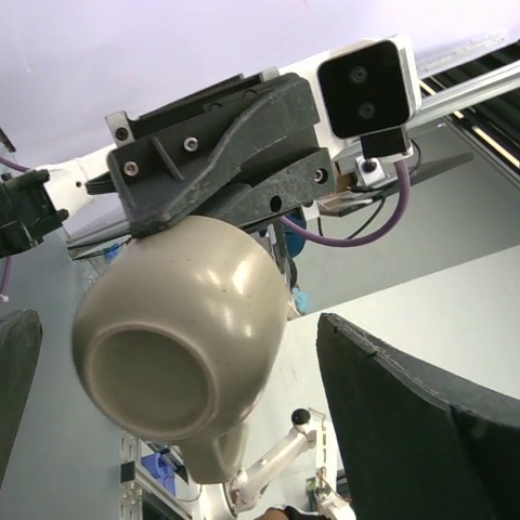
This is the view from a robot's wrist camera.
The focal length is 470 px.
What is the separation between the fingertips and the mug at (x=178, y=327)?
About 3.0 cm.
